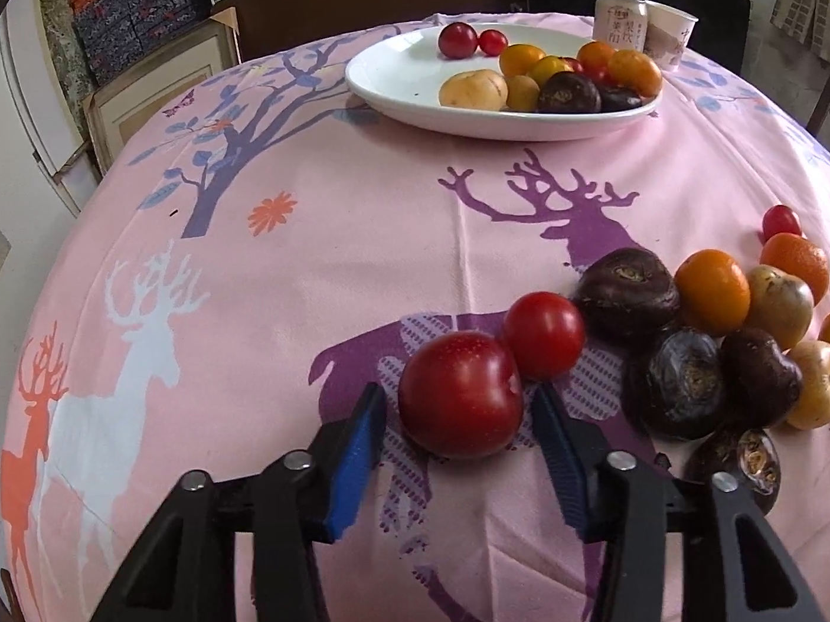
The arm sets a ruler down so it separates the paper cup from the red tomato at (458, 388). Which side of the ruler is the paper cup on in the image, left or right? Right
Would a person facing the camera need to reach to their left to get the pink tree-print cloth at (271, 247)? No
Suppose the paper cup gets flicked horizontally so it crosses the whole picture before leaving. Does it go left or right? Left
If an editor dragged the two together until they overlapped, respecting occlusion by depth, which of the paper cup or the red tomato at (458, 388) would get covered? The paper cup
